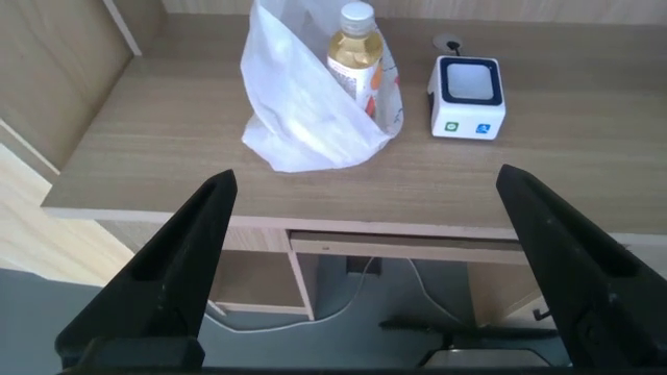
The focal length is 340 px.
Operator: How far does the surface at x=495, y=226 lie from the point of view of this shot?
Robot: 44.3 centimeters
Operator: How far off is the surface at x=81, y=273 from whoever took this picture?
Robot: 101.6 centimeters
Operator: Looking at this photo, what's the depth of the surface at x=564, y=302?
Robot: 9.3 centimeters
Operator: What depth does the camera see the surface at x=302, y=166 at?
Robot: 46.4 centimeters
